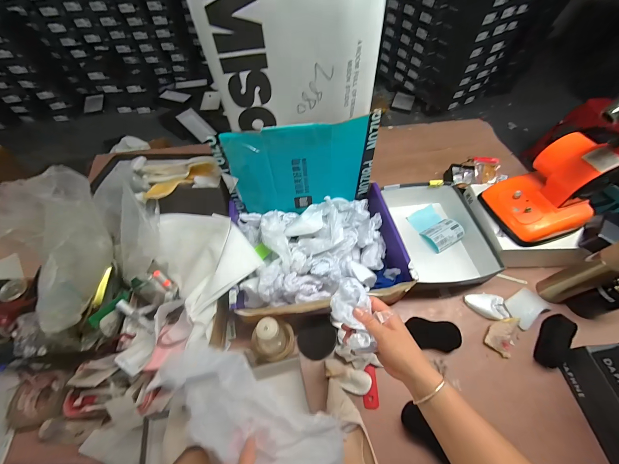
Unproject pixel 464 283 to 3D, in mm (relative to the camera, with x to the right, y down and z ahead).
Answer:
(422, 139, 708)

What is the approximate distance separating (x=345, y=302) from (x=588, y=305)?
695 millimetres

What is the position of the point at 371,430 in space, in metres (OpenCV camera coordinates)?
(0.130, 0.415, 0.543)

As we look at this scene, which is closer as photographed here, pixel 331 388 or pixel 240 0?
pixel 240 0

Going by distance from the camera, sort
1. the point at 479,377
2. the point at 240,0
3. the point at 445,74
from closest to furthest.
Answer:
1. the point at 240,0
2. the point at 479,377
3. the point at 445,74

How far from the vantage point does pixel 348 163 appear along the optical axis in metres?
0.635

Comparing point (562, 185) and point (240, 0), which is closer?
point (240, 0)

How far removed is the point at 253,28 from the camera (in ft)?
1.258

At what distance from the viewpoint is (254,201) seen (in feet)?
2.281

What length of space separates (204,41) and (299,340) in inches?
23.83

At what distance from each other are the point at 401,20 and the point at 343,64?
6.744 feet

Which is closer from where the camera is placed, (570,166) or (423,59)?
(570,166)

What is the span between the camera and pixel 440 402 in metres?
0.337

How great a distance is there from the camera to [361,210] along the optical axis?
0.697 m

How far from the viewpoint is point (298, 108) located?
499mm

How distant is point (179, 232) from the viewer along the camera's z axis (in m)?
0.629

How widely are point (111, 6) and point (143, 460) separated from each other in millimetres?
2819

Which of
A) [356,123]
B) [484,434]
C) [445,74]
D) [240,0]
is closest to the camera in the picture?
[484,434]

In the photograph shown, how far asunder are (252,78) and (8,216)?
1.934 ft

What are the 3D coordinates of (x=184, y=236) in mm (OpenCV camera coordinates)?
(-303, 12, 629)

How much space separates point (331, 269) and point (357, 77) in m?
0.385

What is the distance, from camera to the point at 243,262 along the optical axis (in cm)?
56.8

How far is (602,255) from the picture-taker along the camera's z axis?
56.4 cm
